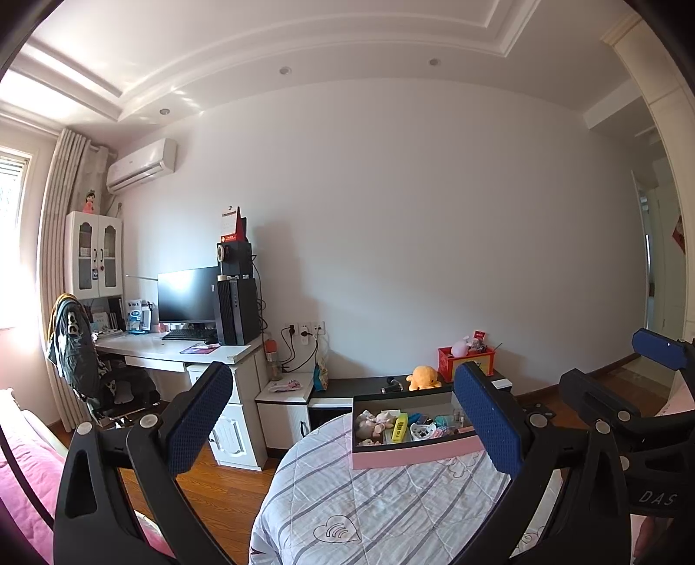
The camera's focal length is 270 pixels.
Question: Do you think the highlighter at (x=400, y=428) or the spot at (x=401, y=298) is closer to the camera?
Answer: The highlighter at (x=400, y=428)

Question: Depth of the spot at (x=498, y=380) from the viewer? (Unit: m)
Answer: Around 1.33 m

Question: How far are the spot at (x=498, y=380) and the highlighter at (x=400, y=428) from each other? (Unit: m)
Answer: Around 1.20 m

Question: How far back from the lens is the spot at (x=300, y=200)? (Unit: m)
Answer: Around 1.70 m

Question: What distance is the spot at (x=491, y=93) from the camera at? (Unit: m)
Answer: Around 1.55 m

